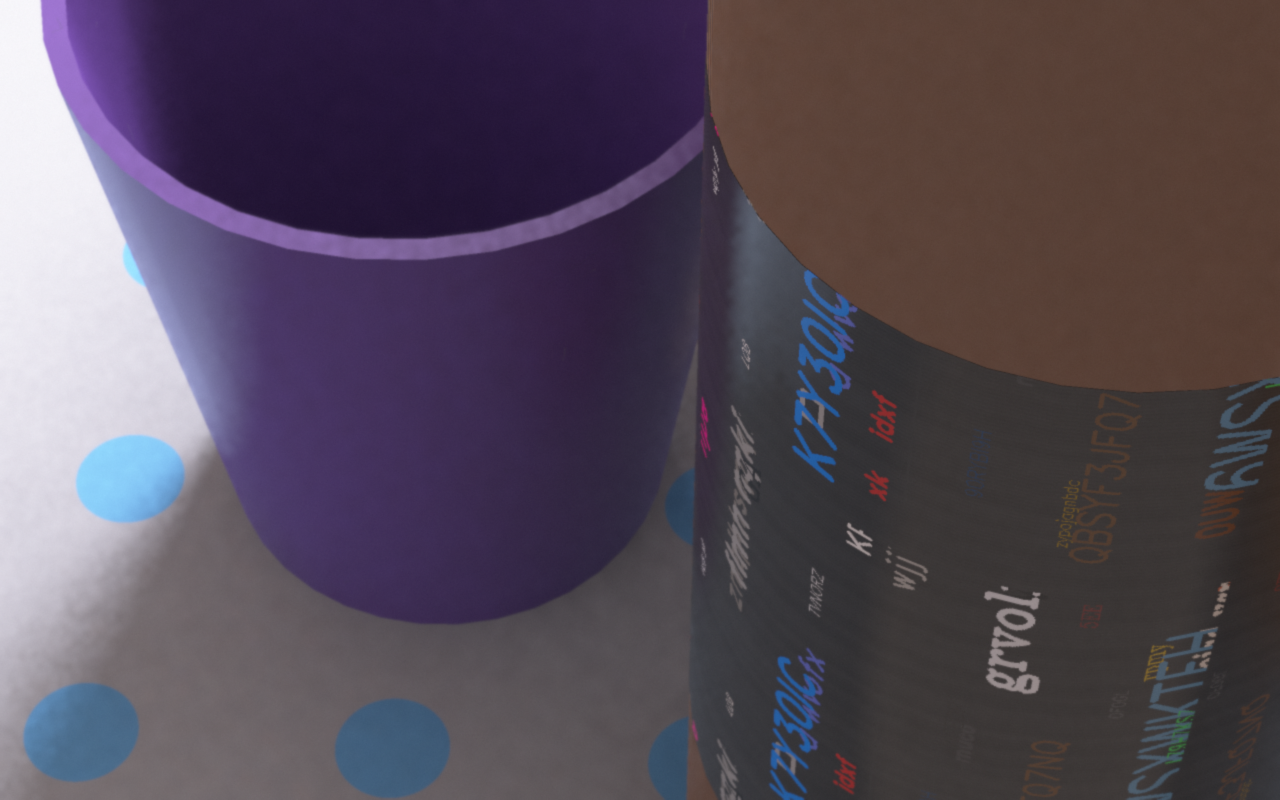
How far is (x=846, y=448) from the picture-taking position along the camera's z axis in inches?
11.46

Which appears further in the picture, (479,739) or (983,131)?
(479,739)

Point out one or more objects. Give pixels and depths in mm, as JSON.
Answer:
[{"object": "cup", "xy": [413, 356], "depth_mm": 368}]

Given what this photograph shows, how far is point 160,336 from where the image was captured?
18.26 inches

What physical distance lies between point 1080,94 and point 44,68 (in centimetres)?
28.8

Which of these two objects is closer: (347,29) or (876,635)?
(876,635)

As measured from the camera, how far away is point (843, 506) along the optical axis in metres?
0.298

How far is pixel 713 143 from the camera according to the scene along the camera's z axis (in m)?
0.290

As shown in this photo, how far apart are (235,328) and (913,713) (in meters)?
0.103

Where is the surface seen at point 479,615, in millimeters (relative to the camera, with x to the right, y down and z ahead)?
(-22, 30, 432)

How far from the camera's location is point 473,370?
0.372 metres

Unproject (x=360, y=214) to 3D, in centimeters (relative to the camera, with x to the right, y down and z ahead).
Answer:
(-4.1, -2.7, 45.3)

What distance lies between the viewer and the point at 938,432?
28.1cm

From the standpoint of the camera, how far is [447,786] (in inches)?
16.43

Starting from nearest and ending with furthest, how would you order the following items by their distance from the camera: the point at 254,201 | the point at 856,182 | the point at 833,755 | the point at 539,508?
1. the point at 856,182
2. the point at 833,755
3. the point at 539,508
4. the point at 254,201

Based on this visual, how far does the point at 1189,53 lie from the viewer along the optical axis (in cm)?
23.8

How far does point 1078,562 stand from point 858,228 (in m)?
0.044
